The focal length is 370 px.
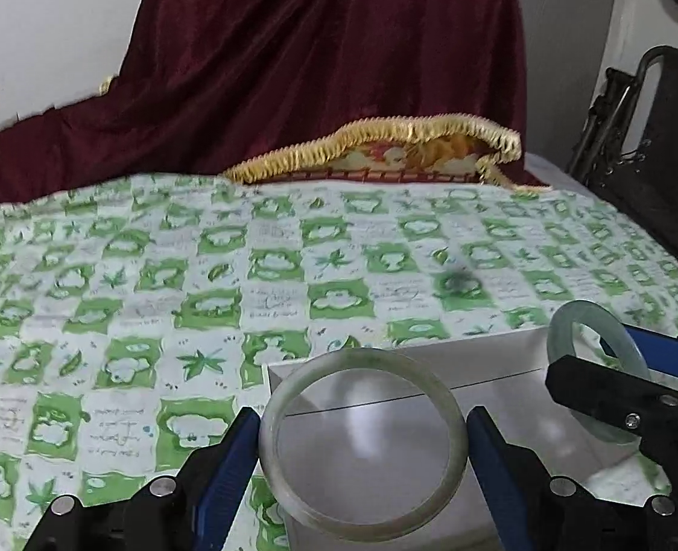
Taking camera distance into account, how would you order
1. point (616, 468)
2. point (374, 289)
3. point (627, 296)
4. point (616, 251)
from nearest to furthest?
point (616, 468), point (374, 289), point (627, 296), point (616, 251)

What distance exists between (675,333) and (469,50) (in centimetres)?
38.3

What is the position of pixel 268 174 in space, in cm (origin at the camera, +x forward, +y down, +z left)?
(41.7, -11.9, 8.3)

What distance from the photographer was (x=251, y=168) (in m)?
0.408

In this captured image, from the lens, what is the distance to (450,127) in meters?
0.416

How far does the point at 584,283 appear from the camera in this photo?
12.05 inches

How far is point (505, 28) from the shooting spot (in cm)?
33.5

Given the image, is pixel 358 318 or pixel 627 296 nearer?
pixel 358 318

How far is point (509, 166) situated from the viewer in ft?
1.545

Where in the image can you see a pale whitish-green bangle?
[364,445]

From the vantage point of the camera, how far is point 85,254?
295mm

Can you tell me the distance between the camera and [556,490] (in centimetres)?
6.0

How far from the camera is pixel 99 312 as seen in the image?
237mm

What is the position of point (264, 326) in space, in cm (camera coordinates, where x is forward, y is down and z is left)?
(23.8, 3.3, 4.9)

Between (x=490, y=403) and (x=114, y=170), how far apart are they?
0.401 m

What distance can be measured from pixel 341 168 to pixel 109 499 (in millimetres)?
406

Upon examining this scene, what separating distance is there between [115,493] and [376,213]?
32.4cm

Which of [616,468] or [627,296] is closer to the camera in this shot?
[616,468]
